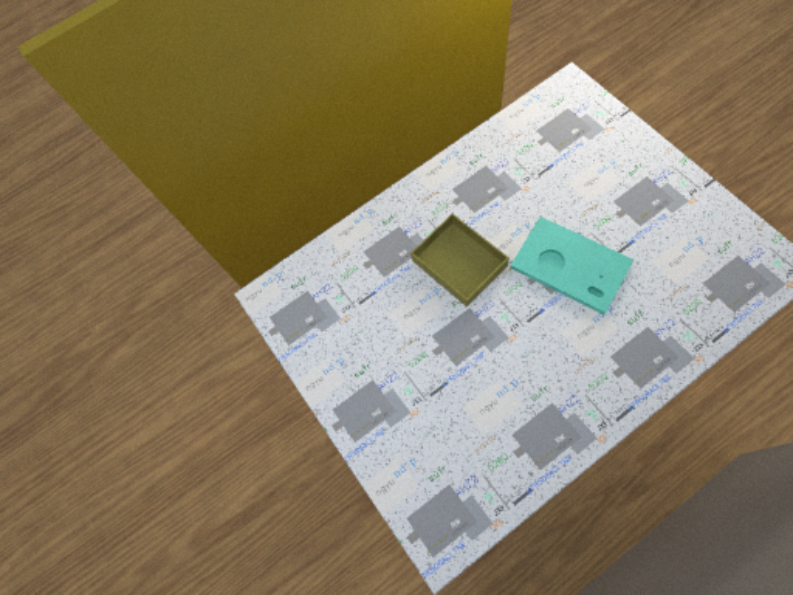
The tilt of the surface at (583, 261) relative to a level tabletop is 0°.
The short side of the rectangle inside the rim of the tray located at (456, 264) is 9.6 centimetres.
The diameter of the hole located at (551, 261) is 4.3 centimetres.
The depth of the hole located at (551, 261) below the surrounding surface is 1.0 centimetres.
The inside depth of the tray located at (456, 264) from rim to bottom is 2.8 centimetres.
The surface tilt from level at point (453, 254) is 0°.
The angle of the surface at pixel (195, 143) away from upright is 0°.
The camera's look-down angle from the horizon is 67°.
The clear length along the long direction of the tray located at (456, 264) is 12.1 centimetres.
